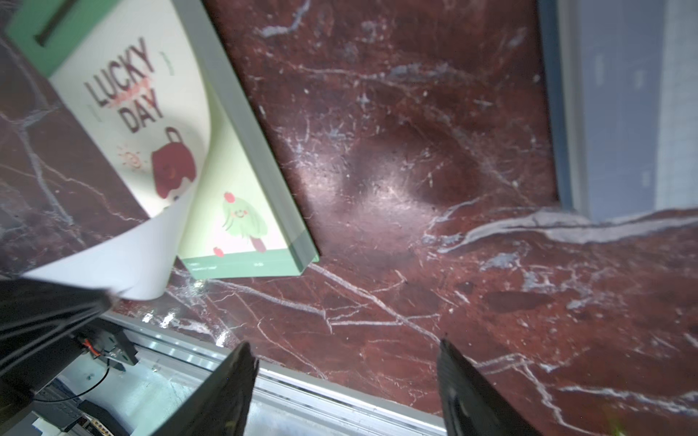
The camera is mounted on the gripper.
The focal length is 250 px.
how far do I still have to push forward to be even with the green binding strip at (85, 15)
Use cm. 6.3 cm.
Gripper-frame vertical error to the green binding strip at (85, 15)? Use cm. 11.2 cm up.
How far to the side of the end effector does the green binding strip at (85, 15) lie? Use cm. 10.9 cm left.
